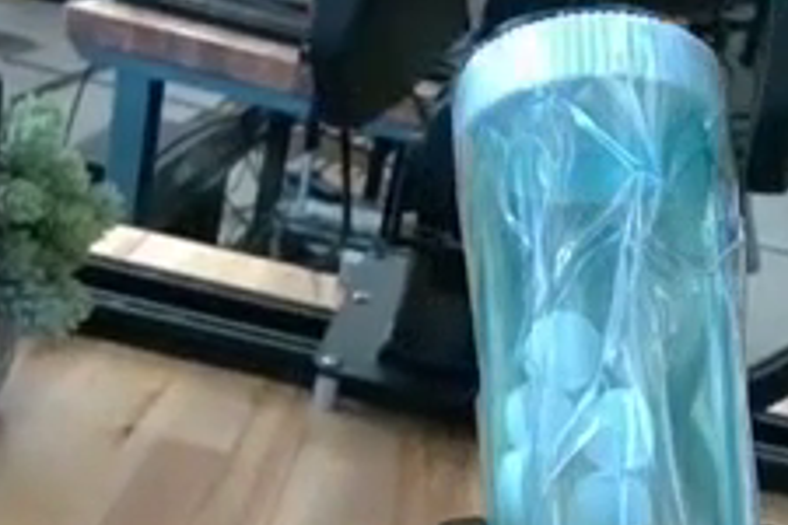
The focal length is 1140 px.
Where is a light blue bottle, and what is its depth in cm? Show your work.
Position in the image: (586, 110)
Endpoints: (484, 379), (739, 361)
Apparent span = sqrt((739 - 484)^2 + (379 - 361)^2) = 256 px
Actual span: about 2.5 cm
Depth = focal length * actual span / apparent span = 1140 * 2.5 / 256 = 11.1 cm
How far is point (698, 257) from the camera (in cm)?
11.0
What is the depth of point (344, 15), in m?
0.14
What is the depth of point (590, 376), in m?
0.10
